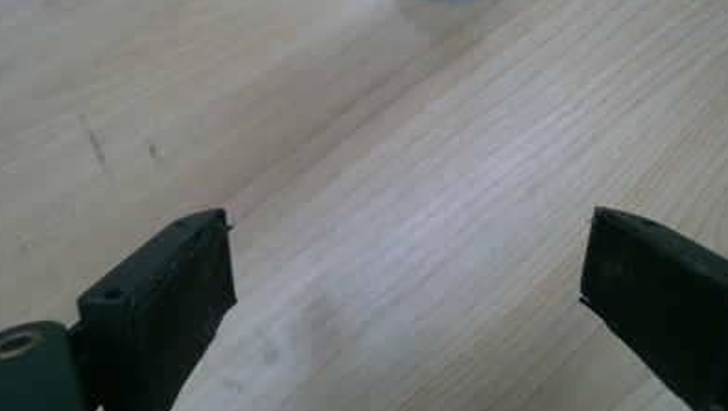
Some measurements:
In this image, the depth of the surface at (x=590, y=63) is roughly 0.17 m.
The surface at (x=354, y=198) lies at roughly 0.16 m from the camera.
The 3D distance between the surface at (x=590, y=63) and the surface at (x=688, y=96) comes to 0.04 m.
Measured in 3D, the distance from the surface at (x=605, y=234) to the surface at (x=4, y=199) is 0.22 m.
The surface at (x=275, y=310) lies at a distance from the surface at (x=113, y=144) of about 0.11 m.
The z-distance from the camera to the surface at (x=275, y=310) is 0.14 m.
Between the surface at (x=113, y=144) and the surface at (x=605, y=234), the nearer to the camera turns out to be the surface at (x=605, y=234).
